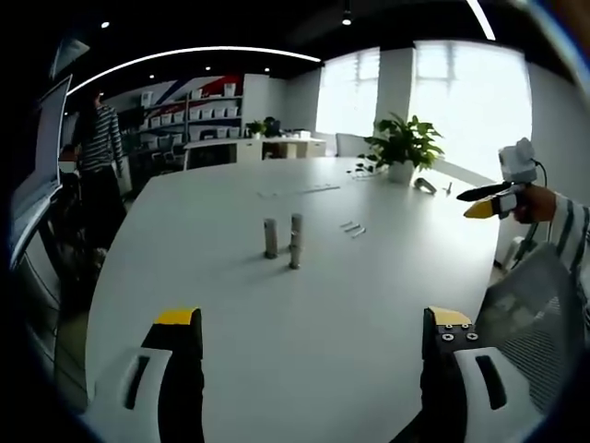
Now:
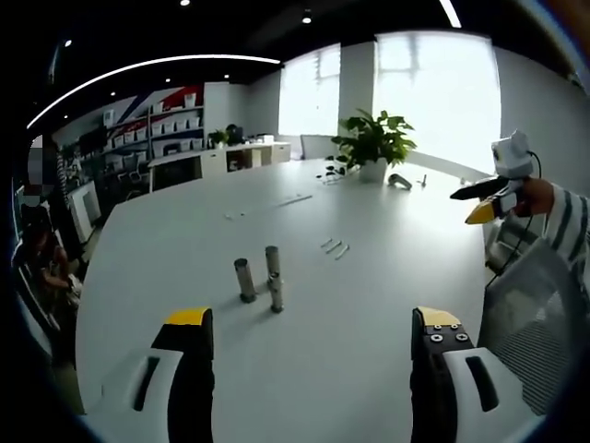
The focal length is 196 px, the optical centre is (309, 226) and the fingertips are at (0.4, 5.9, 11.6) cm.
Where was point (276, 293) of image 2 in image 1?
[295, 250]
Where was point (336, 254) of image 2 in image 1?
[354, 233]
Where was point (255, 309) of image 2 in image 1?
[275, 264]
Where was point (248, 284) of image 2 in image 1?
[272, 244]
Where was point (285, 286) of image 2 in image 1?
[304, 252]
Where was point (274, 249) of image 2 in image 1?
[299, 217]
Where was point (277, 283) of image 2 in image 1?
[297, 240]
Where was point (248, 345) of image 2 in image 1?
[263, 291]
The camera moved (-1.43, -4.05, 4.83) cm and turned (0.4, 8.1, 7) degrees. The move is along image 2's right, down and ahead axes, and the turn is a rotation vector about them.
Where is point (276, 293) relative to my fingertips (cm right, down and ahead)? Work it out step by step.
In image 1: (295, 250)
Lens distortion: too large to triangulate
Depth ≈ 22.9 cm
Right of the camera ≈ -4.0 cm
Down from the camera ≈ 8.3 cm
From the fingertips = (right, down, depth) - fingertips = (-4.0, 8.3, 22.9) - (0.4, 5.9, 11.6) = (-4.4, 2.4, 11.3) cm
If I closed now, would that point be between the fingertips? no
